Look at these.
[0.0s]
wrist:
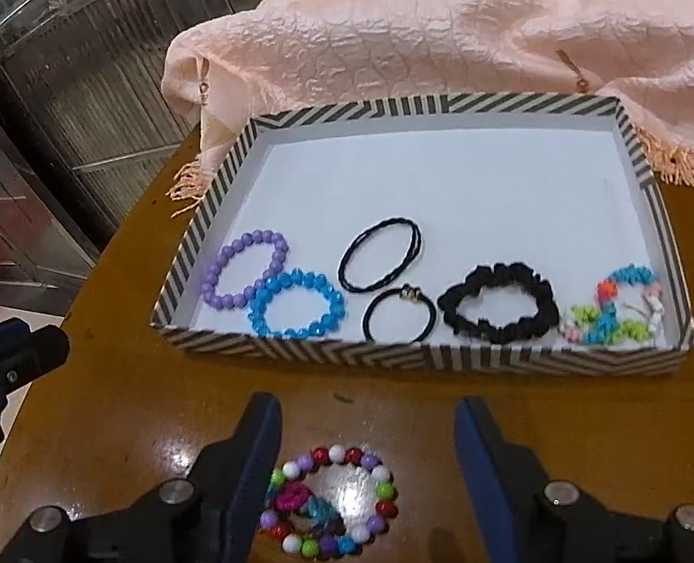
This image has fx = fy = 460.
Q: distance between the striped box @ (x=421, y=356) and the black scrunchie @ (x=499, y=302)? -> 2.6 inches.
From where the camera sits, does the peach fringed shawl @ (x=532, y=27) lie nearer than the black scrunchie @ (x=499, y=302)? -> No.
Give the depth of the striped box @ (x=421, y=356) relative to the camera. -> 9.4 inches.
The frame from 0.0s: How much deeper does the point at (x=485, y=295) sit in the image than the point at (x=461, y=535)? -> 3.1 inches.
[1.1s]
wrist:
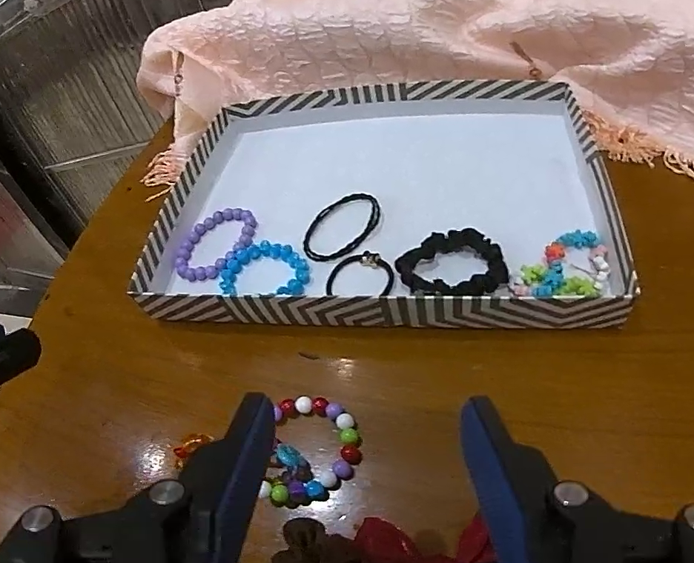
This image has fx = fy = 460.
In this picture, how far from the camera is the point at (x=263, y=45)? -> 16.2 inches.
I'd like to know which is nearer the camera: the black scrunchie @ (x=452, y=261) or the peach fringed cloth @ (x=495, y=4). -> The black scrunchie.
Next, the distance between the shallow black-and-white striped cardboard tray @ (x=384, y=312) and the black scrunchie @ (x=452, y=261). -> 2.7 inches.
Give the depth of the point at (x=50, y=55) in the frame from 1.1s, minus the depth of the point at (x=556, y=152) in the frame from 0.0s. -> 18.5 inches.
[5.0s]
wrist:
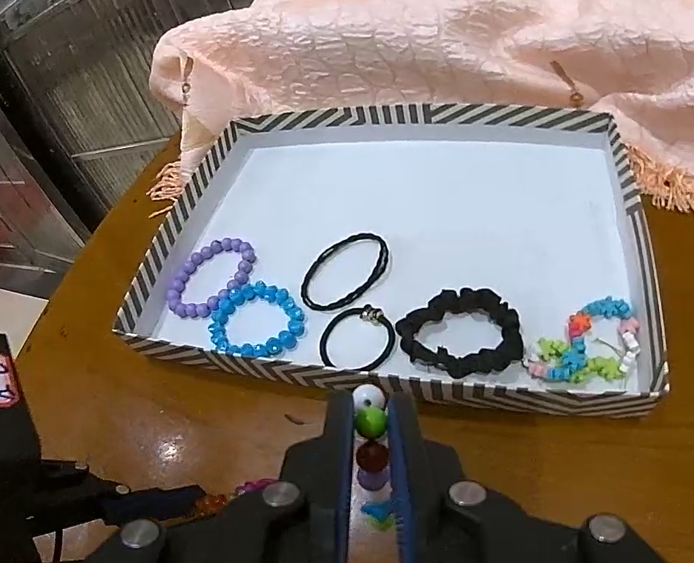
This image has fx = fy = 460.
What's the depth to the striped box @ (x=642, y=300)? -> 8.7 inches.
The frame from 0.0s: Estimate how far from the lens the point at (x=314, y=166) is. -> 15.4 inches.
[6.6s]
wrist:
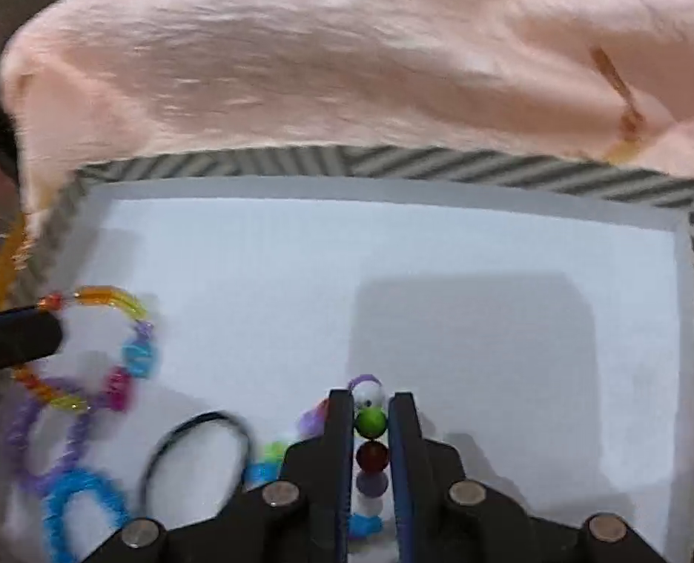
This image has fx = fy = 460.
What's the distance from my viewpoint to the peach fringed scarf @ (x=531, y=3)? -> 6.3 inches.
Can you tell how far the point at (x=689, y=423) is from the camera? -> 4.9 inches.
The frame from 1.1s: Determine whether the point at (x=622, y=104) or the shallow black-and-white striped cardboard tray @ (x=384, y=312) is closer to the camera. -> The shallow black-and-white striped cardboard tray @ (x=384, y=312).
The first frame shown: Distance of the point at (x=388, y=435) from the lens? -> 9.4 inches.
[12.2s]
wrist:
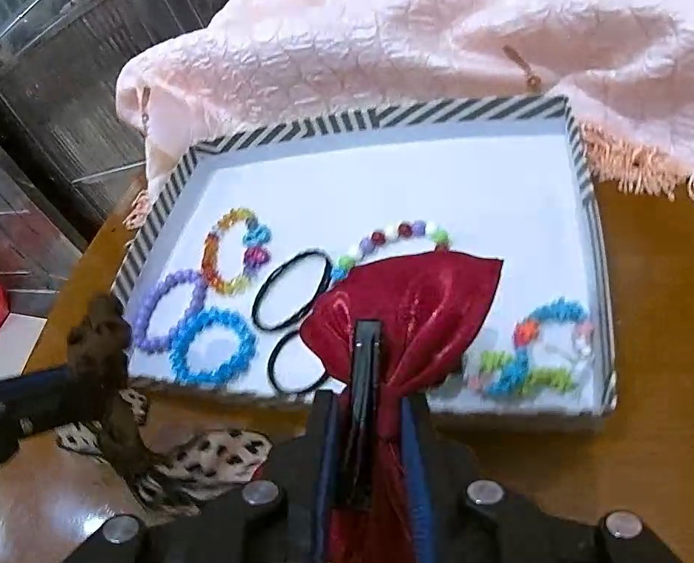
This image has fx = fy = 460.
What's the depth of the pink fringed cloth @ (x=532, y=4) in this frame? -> 10.7 inches.
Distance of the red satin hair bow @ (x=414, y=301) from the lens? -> 5.2 inches.
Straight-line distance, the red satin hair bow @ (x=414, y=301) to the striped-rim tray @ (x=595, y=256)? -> 5.7 inches.
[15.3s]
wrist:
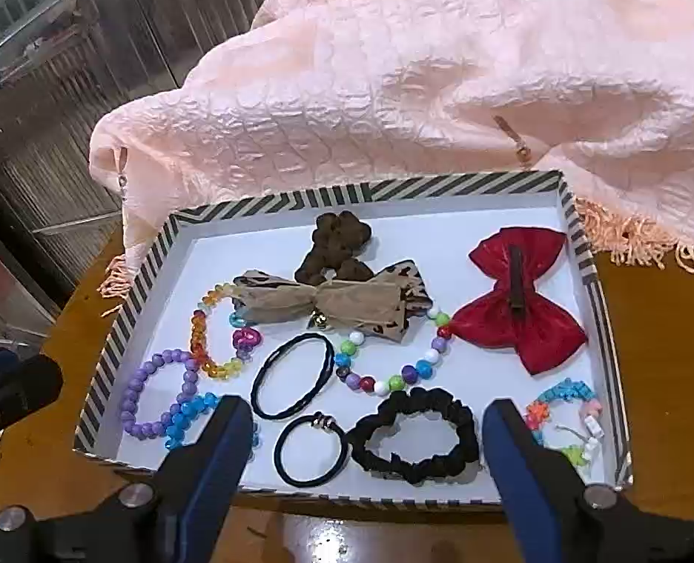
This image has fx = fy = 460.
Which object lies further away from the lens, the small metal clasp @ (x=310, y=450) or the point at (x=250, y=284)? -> The point at (x=250, y=284).
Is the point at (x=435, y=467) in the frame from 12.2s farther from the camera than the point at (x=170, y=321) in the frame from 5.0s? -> No.
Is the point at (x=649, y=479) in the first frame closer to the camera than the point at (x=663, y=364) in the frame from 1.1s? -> Yes.
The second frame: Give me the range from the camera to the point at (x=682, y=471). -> 7.1 inches.
